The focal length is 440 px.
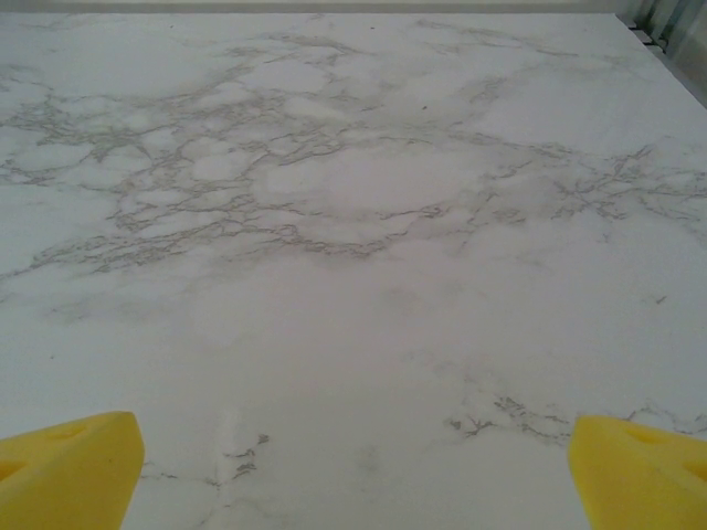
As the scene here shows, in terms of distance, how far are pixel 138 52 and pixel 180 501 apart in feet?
1.015

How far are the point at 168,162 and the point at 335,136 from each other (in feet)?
0.310

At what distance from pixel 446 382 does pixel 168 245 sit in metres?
0.138

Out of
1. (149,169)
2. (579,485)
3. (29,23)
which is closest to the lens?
(579,485)

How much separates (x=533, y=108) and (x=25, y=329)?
0.297m

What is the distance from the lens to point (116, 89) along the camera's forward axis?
282 millimetres

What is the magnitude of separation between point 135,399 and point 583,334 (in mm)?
175

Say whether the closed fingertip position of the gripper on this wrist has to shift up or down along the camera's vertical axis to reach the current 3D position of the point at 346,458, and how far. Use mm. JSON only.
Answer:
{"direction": "down", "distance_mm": 28}

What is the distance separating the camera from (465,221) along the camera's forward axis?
0.704 feet

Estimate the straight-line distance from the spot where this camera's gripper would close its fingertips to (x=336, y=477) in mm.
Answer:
58

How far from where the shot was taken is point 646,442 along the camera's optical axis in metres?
0.076

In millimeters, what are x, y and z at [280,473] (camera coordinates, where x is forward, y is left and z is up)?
(142, 24, -67)

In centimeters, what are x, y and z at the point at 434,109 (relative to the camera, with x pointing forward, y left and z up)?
(27.5, -5.2, 10.1)

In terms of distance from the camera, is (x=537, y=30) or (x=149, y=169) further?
(x=537, y=30)

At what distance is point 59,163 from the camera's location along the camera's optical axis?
236mm

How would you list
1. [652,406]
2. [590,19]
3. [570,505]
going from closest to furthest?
1. [570,505]
2. [652,406]
3. [590,19]

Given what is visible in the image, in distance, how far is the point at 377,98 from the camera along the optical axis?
0.922ft

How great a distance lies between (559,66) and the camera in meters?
0.313

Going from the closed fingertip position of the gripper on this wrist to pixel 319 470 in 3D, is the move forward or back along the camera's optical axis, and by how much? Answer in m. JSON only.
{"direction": "forward", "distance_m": 0.049}

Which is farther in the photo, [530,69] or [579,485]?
[530,69]

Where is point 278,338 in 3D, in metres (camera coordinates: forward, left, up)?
(0.172, 0.029, -0.028)

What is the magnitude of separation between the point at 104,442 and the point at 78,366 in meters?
0.101

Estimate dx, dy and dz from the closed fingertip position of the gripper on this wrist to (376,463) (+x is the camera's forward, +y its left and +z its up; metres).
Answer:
(0.051, -0.007, -0.029)

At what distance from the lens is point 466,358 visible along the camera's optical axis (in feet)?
0.553

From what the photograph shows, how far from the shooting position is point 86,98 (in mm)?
275

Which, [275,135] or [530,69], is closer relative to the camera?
[275,135]

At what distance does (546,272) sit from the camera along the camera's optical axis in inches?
7.71
